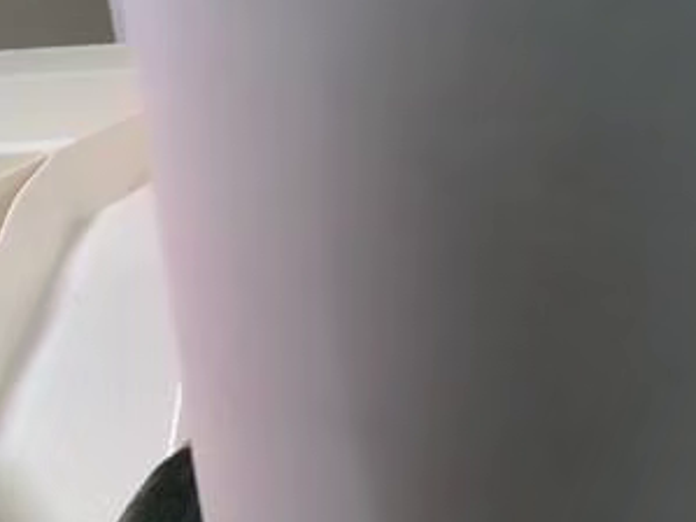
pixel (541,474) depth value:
4.9 cm
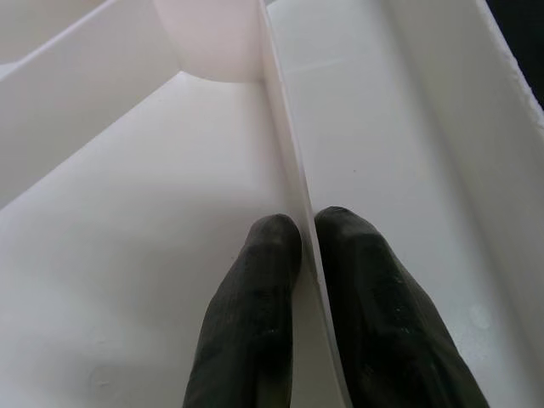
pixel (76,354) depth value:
9.3 cm
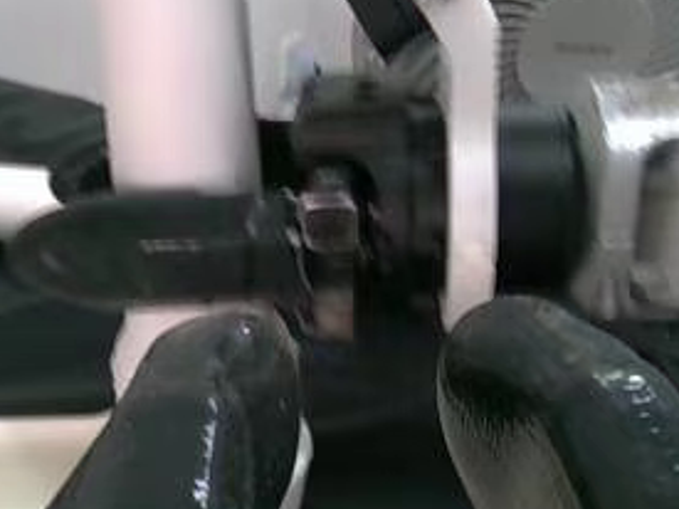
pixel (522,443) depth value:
8.0 cm
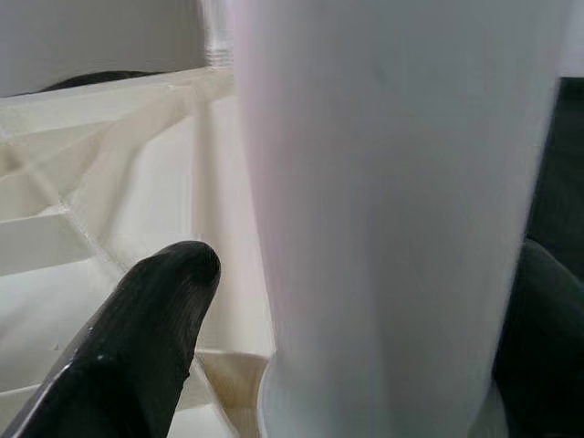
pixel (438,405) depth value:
6.2 cm
